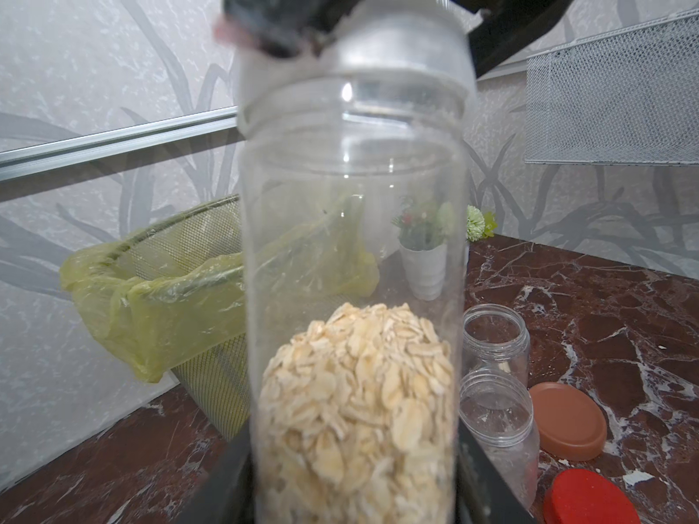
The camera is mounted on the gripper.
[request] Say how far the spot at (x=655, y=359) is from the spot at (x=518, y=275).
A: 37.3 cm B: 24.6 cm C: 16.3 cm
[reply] B: 24.6 cm
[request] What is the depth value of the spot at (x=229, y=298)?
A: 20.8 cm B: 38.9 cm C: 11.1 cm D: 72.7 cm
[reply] A: 20.8 cm
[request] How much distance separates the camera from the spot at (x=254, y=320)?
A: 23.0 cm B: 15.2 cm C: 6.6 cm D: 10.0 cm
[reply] C: 6.6 cm
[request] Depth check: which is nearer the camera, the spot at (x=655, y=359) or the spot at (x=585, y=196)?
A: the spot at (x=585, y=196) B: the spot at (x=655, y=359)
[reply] B: the spot at (x=655, y=359)
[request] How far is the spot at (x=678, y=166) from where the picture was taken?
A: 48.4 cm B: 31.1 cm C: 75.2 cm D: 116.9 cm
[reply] A: 48.4 cm
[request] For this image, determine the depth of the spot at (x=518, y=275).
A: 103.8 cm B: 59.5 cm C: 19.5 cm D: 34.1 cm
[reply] B: 59.5 cm
